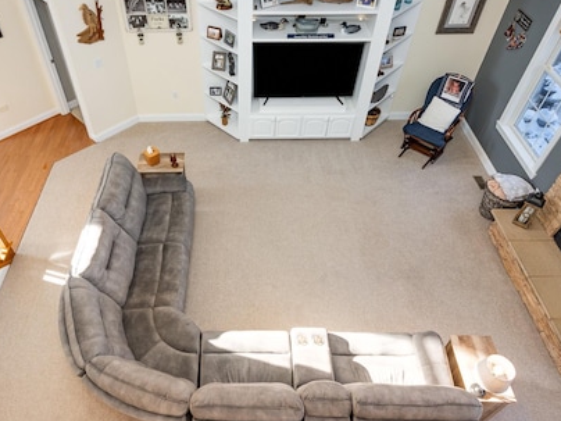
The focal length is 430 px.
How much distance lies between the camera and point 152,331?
11.9 ft

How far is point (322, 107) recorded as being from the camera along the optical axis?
6151mm

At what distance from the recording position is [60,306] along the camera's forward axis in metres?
3.22

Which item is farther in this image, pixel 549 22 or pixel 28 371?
pixel 549 22

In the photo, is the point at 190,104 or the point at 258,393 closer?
the point at 258,393

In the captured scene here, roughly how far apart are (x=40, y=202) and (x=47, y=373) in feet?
7.74

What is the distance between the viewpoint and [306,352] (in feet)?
11.6

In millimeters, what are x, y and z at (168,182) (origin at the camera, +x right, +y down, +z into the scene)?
(-1298, -320, 4852)

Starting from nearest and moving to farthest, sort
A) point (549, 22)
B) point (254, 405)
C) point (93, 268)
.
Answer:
point (254, 405)
point (93, 268)
point (549, 22)

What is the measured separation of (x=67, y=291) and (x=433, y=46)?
5499 mm

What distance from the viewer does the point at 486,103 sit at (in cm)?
611

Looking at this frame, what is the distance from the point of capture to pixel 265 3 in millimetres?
5066

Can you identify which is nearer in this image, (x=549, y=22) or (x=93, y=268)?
(x=93, y=268)

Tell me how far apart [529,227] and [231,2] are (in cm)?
426

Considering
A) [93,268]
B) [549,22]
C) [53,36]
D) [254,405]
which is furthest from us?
[53,36]

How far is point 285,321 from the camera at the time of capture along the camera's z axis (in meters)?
4.23

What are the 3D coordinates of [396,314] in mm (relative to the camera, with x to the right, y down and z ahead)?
(1125, 1028, 4386)

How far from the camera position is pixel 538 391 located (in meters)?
3.96

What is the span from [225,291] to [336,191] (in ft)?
6.81

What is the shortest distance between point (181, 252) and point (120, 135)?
9.48 ft

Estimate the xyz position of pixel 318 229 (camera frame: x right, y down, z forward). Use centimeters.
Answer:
(43, 23, 514)

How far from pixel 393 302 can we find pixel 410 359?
845mm

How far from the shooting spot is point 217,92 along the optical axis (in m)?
6.13
